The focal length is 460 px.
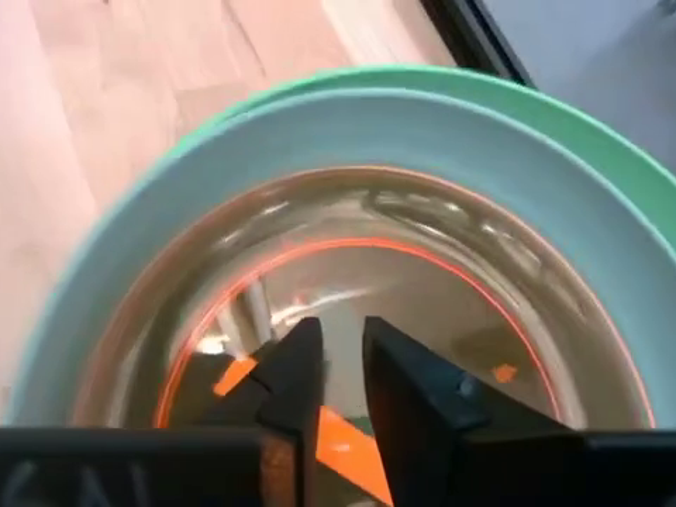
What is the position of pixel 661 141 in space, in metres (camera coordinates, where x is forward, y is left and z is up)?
(1.775, -1.177, 0.410)

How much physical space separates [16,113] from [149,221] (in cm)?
11.4

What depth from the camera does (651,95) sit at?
1.861 metres

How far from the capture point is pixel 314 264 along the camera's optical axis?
0.453 feet

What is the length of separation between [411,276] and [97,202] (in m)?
0.123

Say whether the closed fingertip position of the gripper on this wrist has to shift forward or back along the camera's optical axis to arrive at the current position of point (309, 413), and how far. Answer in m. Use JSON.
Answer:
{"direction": "back", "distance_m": 0.044}

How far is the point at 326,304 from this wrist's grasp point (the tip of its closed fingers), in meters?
0.027

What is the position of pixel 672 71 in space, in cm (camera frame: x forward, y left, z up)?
(196.5, -134.3, 73.7)

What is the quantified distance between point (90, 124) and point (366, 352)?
156mm

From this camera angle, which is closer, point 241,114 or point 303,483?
point 303,483

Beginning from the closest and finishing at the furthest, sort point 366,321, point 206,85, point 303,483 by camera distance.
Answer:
point 303,483, point 366,321, point 206,85

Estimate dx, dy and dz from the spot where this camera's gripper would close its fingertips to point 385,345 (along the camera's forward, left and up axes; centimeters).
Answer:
(-2.1, -0.9, 0.2)

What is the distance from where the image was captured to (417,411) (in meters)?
0.070

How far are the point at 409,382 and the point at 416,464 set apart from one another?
0.012m

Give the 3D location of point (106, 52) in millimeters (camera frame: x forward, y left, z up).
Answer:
(194, 104, 90)

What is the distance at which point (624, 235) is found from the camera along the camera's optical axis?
149 millimetres

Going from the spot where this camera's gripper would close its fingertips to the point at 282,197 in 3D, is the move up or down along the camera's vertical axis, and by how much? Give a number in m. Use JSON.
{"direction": "up", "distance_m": 0.036}

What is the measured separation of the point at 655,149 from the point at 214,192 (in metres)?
2.035

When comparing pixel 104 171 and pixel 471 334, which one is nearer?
pixel 471 334

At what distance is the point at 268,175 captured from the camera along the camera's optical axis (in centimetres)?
13.0

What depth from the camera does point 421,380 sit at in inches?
2.88

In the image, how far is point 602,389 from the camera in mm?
148

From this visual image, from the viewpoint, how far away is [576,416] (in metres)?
0.145

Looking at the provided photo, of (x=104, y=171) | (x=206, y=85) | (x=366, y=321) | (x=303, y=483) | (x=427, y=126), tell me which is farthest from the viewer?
(x=206, y=85)

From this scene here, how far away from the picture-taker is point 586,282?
15.4cm

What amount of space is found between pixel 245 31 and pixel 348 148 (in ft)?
0.416
